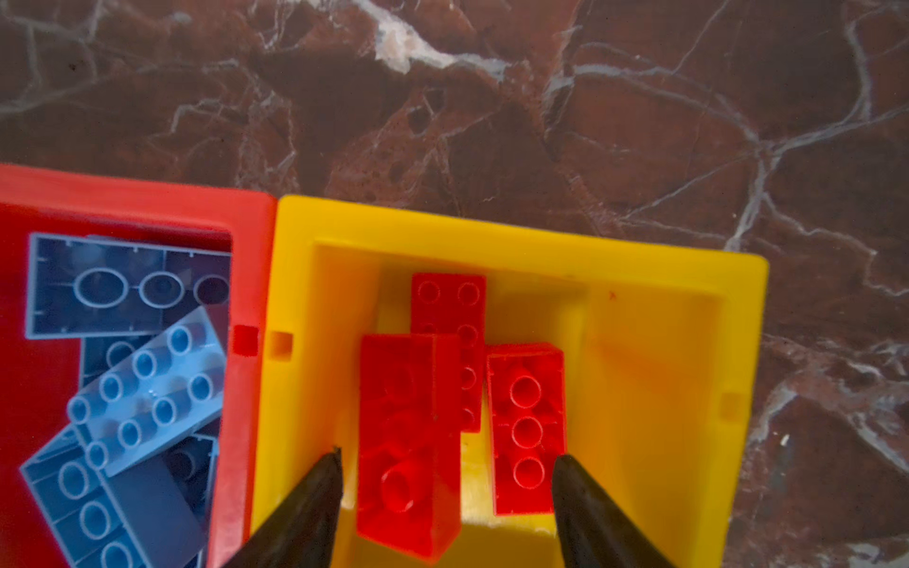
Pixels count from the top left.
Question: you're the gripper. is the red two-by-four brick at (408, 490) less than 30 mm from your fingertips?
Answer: yes

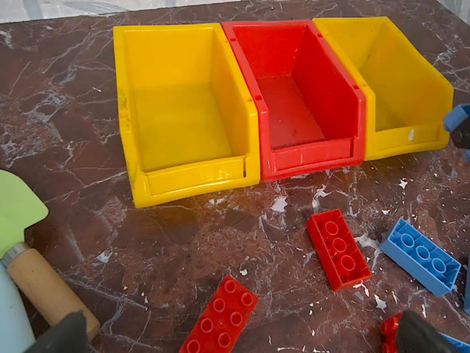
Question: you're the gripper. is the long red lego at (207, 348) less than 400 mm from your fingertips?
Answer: yes

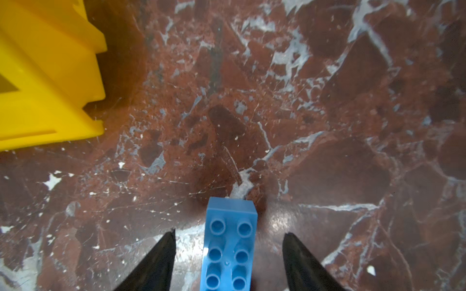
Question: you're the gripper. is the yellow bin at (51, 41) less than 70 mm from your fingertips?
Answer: no

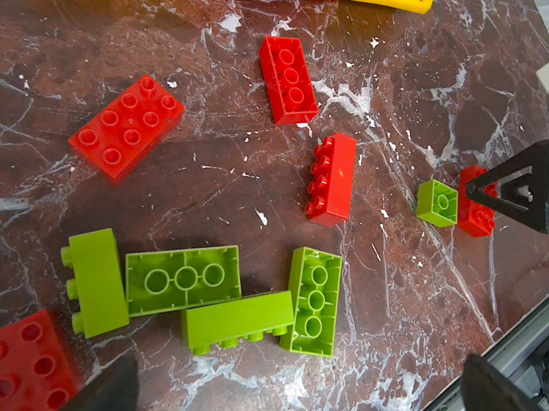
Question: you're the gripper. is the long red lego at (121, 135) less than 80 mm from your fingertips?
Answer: no

